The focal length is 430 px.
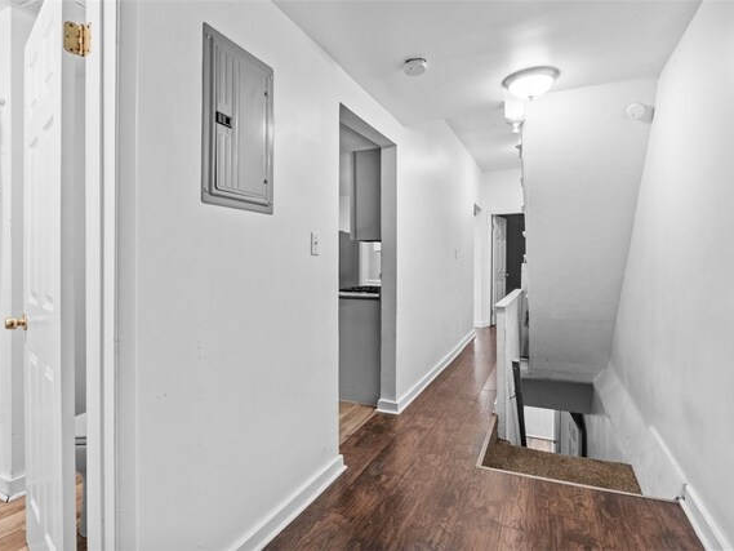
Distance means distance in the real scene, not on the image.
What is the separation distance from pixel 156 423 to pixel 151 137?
2.83 feet

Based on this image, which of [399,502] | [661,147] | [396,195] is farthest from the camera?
[396,195]

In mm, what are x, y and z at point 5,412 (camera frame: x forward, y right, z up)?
(2153, -1886, -714)

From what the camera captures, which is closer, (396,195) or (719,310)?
(719,310)

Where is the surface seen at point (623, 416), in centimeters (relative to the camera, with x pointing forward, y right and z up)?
(318, 187, -103)

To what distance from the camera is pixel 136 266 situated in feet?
3.97

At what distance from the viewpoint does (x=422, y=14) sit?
189cm

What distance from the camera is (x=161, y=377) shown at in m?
1.29

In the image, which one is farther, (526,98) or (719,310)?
(526,98)

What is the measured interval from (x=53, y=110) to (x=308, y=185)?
106 cm

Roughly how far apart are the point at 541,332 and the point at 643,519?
236 centimetres

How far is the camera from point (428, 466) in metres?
2.42

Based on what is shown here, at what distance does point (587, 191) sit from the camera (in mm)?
3081

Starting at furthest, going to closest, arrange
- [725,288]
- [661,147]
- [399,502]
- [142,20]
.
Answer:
[661,147] > [399,502] > [725,288] > [142,20]

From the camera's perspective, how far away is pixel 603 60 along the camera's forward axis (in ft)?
7.79

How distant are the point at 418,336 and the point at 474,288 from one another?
11.8 feet

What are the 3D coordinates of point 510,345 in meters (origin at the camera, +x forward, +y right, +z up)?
(3.29, 1.09, -0.53)

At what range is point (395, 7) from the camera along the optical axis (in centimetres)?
184

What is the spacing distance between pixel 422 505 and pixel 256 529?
2.60ft

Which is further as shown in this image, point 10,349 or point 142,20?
point 10,349

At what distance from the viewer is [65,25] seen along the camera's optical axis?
1.21m

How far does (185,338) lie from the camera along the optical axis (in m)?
1.36

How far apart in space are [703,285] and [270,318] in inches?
72.6
